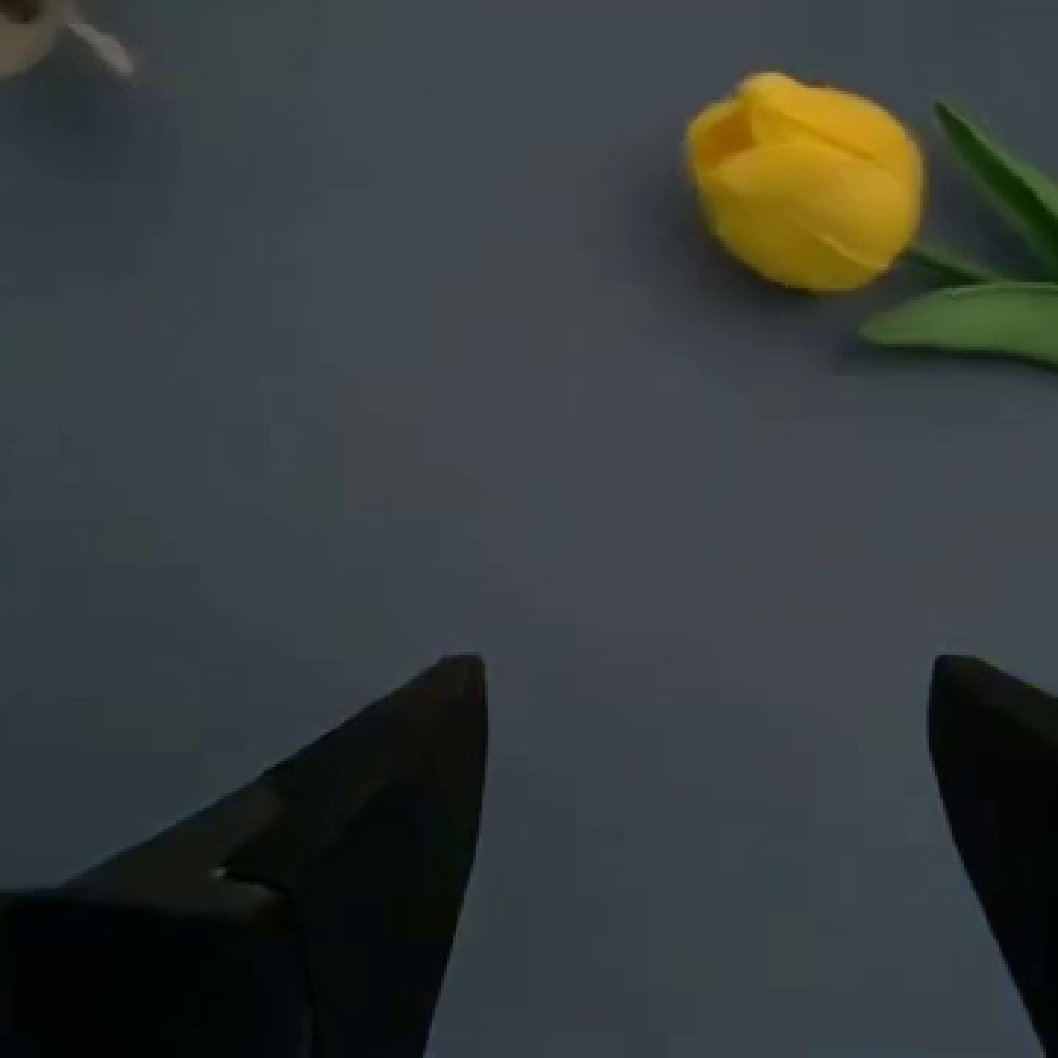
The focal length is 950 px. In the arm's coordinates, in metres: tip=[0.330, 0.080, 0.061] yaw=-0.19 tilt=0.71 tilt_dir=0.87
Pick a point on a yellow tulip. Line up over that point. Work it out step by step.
Yellow tulip: at (803, 180)
Where the gripper would land: (560, 731)
Offset right in the picture ≈ 0.031 m
Offset up in the picture ≈ 0.091 m
Picture right, in the arm's axes = (cos(yaw), sin(yaw)) = (cos(-0.19), sin(-0.19)) = (0.982, -0.189)
Picture up, in the arm's axes = (-sin(yaw), cos(yaw)) = (0.189, 0.982)
Move = offset right · picture right + offset up · picture up = 0.031 · (0.982, -0.189) + 0.091 · (0.189, 0.982) = (0.048, 0.084) m
Target = tip + move = (0.330, 0.080) + (0.048, 0.084) = (0.378, 0.164) m
Length of the move = √(0.048² + 0.084²) = 0.097 m
Lined up to begin with (within 0.02 m)? 0.097 ≥ 0.02, so no
